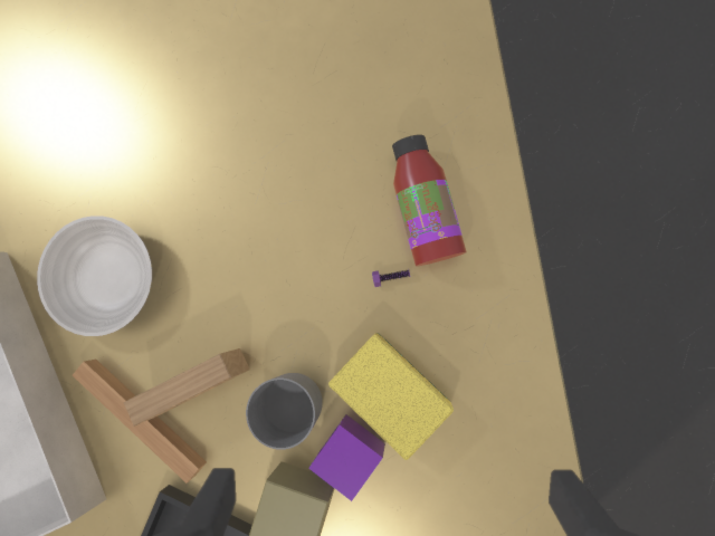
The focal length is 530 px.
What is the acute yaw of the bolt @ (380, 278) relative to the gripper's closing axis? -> roughly 10 degrees
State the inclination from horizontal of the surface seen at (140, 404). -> roughly 0 degrees
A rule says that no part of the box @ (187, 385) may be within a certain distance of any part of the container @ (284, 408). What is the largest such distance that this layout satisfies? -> roughly 2.1 centimetres
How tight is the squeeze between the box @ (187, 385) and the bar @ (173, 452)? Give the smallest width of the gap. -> roughly 0.6 centimetres
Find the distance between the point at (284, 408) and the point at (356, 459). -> roughly 8.6 centimetres
